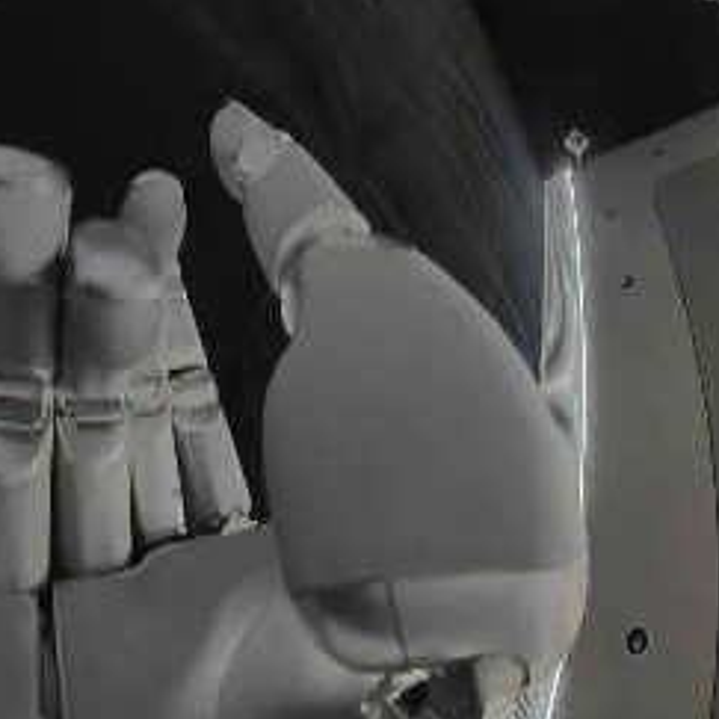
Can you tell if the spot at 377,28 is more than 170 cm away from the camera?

no

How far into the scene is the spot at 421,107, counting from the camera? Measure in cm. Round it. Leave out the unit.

135

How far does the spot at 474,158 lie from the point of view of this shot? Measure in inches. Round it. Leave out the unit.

67

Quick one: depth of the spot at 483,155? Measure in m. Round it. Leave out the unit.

1.81

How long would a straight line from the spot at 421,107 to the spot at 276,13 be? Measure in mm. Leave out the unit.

690

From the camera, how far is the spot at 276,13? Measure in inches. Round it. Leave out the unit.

32

